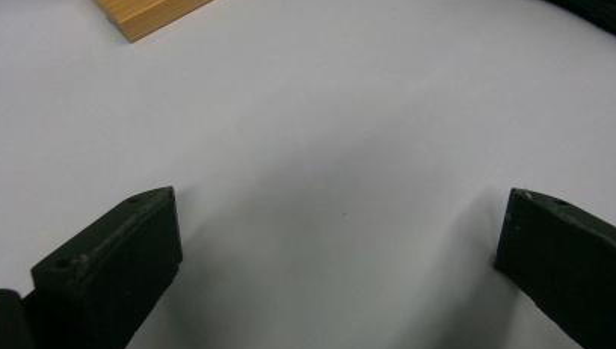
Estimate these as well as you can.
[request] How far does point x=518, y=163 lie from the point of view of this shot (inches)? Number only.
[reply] 4.4
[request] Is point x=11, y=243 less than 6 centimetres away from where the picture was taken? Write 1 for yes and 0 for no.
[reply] 0
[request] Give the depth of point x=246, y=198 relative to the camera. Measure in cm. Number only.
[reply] 10.7
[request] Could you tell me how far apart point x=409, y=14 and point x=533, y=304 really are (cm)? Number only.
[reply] 12.2
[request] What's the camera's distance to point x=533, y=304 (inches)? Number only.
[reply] 3.2
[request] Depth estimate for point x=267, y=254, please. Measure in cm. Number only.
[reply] 9.9
